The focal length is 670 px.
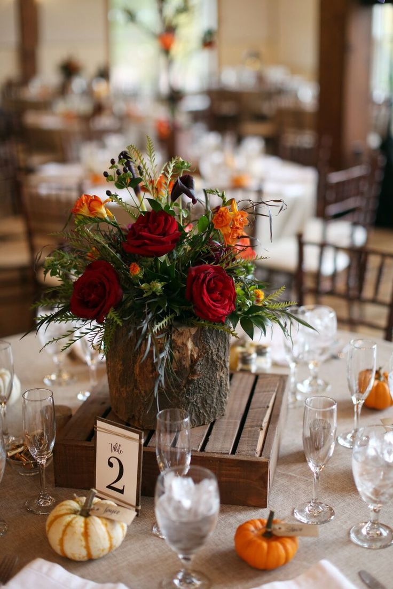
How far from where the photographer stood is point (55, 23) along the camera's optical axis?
12508 millimetres

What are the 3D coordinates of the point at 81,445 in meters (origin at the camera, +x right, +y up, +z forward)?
(-0.21, -0.28, 1.23)

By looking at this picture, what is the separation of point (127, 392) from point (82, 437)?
119 mm

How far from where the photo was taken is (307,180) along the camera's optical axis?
4.15 metres

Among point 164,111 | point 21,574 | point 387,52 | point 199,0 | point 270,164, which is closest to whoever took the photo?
point 21,574

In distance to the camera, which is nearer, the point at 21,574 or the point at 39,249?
the point at 21,574

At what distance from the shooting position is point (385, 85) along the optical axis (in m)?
9.56

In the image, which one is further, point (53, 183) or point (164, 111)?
point (164, 111)

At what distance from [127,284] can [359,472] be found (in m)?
0.50

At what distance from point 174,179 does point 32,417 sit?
1.69ft

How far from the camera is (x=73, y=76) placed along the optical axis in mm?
10641

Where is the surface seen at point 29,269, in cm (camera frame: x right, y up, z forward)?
(-97, 15, 391)

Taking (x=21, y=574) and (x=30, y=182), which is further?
(x=30, y=182)

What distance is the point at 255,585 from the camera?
100cm

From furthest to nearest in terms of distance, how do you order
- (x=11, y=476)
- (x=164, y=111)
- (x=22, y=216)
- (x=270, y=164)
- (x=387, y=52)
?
(x=387, y=52) → (x=164, y=111) → (x=22, y=216) → (x=270, y=164) → (x=11, y=476)

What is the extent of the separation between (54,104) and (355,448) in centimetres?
817

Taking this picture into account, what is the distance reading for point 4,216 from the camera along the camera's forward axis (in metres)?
5.87

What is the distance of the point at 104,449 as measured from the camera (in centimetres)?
115

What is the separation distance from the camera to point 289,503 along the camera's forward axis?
1.20 meters

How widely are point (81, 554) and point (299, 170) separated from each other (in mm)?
3693

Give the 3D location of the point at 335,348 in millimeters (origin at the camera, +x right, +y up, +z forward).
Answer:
(388, -151, 1890)

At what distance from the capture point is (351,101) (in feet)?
18.2

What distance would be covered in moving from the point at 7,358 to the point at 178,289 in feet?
1.49
